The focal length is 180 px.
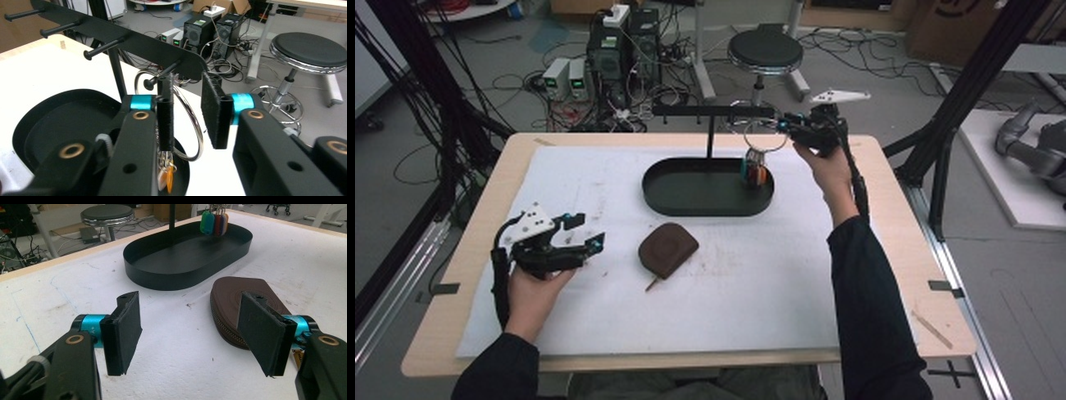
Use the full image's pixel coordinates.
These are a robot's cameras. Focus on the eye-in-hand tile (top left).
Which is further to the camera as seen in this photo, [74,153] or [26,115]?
[26,115]

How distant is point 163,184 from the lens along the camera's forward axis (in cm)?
21.5

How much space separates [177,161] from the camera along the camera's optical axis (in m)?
0.27

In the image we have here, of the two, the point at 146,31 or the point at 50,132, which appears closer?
the point at 50,132

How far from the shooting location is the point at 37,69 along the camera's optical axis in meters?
0.44

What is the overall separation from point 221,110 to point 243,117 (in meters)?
0.01

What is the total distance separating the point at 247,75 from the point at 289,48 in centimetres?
62.8

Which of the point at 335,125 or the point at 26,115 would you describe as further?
the point at 335,125

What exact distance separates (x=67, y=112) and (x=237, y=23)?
1491 mm

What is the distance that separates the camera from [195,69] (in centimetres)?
14.6

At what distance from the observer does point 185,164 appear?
0.25 metres

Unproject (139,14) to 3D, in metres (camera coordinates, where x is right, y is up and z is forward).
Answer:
(-0.460, 1.135, 2.407)

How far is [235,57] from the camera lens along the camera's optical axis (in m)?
1.71

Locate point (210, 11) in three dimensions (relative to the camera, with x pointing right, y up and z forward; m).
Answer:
(0.314, 0.724, 1.490)

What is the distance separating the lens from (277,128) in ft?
0.21

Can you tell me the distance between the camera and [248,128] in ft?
0.22

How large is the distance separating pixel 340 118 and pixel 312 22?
0.71m
